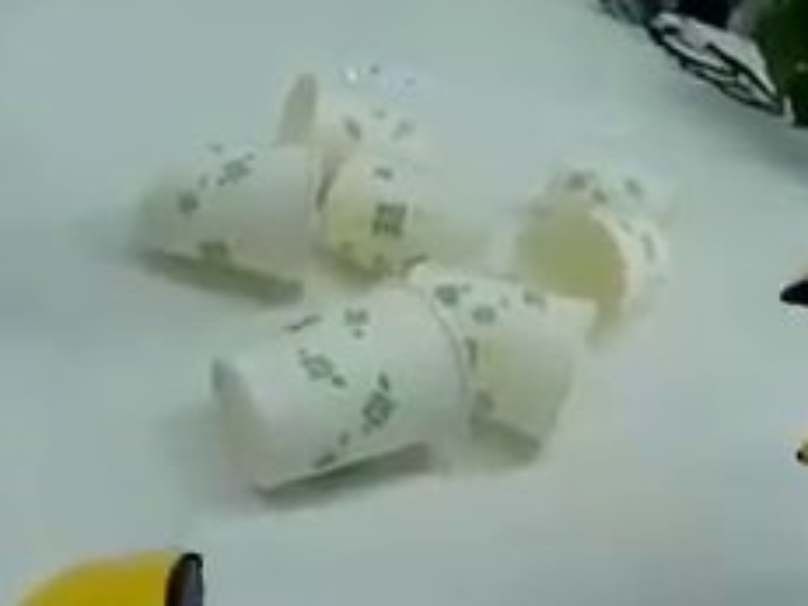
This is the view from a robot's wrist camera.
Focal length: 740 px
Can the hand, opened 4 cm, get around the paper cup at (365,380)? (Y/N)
N
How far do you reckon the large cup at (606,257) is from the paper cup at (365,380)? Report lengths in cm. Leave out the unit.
17.6
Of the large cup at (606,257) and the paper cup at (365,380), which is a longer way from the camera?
large cup
